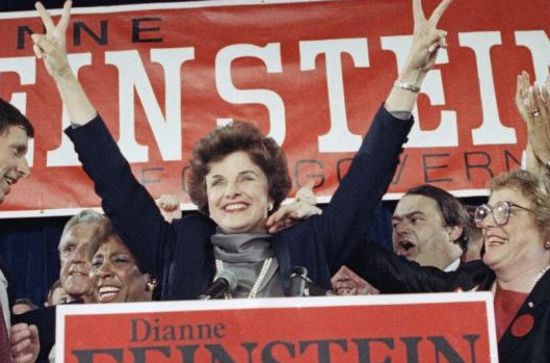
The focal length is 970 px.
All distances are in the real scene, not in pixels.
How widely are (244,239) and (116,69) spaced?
1496mm

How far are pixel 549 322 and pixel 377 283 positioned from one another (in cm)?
48

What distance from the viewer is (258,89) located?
3427 mm

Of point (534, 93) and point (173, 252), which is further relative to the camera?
point (534, 93)

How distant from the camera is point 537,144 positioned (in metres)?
2.78

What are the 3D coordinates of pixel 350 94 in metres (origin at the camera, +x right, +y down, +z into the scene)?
(0.27, -0.31, 3.42)

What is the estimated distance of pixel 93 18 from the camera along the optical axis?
3.53m

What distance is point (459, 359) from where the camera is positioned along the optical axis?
5.22ft

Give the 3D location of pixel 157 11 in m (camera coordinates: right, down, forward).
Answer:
(-0.43, -0.62, 3.53)

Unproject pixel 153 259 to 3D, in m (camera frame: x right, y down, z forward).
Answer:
(-0.28, 0.18, 2.20)

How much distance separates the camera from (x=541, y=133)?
9.16ft

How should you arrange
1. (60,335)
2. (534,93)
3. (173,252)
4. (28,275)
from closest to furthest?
(60,335)
(173,252)
(534,93)
(28,275)

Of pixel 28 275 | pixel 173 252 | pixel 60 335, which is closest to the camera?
pixel 60 335

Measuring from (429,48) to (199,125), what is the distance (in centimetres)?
132

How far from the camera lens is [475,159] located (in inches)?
131

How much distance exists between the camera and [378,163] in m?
2.16

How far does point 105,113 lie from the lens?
3.38 metres

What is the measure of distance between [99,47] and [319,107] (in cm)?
83

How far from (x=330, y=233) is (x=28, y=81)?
170 cm

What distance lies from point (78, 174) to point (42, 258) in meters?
0.32

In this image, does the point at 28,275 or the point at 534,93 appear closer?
the point at 534,93

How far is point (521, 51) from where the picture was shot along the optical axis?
345 cm

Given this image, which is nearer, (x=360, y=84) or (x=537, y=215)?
(x=537, y=215)
